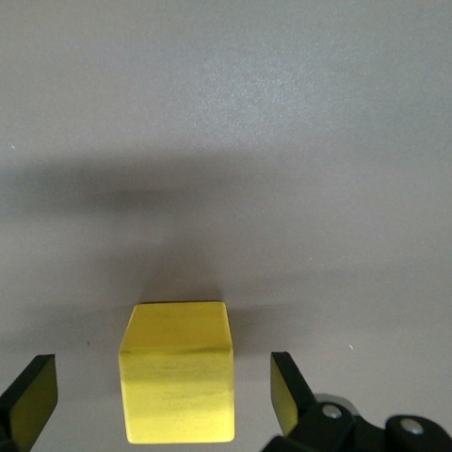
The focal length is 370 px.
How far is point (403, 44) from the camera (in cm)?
17.0
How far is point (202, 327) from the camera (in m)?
0.18
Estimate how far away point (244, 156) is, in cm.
18.4
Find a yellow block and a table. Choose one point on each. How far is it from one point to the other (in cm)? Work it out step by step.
Yellow block: at (177, 384), depth ≈ 16.1 cm
Table: at (185, 112), depth ≈ 17.9 cm
Offset across the image ≈ 12.6 cm
Depth offset = 17.9 − 16.1 = 1.8 cm
Distance = √(offset across the image² + depth offset²) = √(12.6² + 1.8²) = 12.7 cm
